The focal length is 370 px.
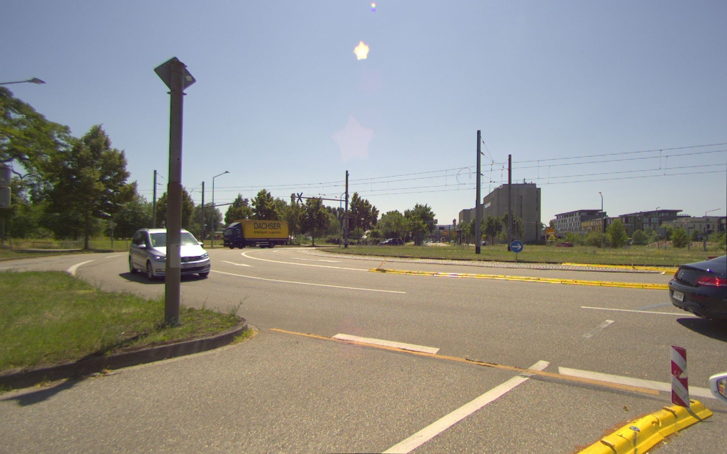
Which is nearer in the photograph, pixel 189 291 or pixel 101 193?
pixel 189 291

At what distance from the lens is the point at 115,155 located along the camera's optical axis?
35.3 m

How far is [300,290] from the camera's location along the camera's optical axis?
9.16 m

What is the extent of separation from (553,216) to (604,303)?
7868cm

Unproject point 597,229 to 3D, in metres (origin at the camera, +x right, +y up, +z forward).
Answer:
(47.67, 0.16, 76.88)

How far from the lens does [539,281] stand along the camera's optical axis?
35.9 ft

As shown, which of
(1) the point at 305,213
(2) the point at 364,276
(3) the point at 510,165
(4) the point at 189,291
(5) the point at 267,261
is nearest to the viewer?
(4) the point at 189,291

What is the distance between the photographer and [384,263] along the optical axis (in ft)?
53.9

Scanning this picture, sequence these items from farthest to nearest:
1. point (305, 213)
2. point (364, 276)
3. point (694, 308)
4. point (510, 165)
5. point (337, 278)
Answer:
point (305, 213), point (510, 165), point (364, 276), point (337, 278), point (694, 308)

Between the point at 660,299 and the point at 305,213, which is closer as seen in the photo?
the point at 660,299

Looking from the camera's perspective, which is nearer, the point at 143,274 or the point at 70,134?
the point at 143,274

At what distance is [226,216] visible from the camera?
66.4 m

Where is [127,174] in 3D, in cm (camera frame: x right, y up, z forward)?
(-2456, 549, 3842)

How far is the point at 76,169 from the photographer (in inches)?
1279

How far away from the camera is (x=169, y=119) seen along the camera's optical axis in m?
5.31

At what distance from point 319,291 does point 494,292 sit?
167 inches

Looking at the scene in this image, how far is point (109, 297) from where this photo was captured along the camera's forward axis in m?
7.49

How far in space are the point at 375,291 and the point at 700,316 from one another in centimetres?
589

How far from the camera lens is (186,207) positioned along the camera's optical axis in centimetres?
5825

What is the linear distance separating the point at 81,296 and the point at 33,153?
35.2m

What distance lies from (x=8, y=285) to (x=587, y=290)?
13.8 m

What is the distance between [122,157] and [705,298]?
138 ft

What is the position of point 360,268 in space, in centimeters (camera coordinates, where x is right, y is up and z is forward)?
(-22, -145, 1460)
